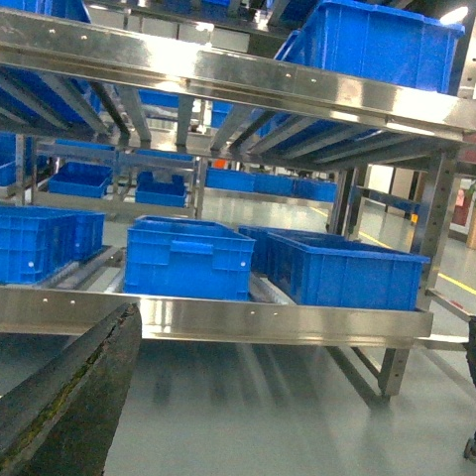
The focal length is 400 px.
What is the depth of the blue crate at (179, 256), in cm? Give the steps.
Real size ≈ 29.8 cm
Edge pixels: (127, 253), (250, 262)
Size in pixels = √((250 − 127)² + (262 − 253)²) = 123 px
Depth = focal length × real size / size in pixels = 400 × 29.8 / 123 = 96.9 cm
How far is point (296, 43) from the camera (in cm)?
107.2
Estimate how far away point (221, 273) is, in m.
1.001
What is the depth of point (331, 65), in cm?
93.2
